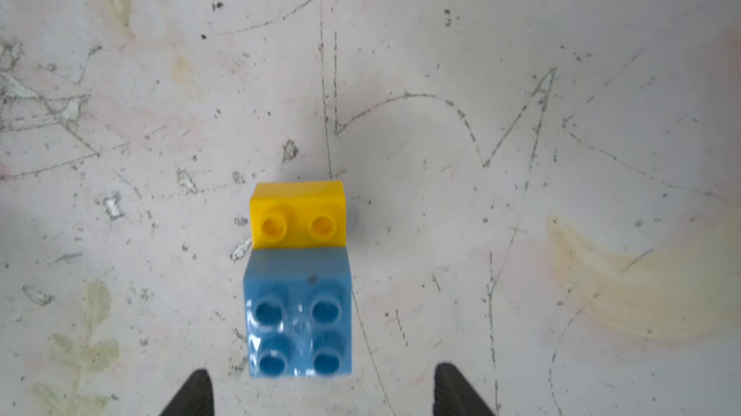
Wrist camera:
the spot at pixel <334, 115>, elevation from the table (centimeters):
0.0
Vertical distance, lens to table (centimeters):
17.9
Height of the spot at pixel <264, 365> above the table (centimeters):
8.1
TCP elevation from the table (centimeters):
10.0
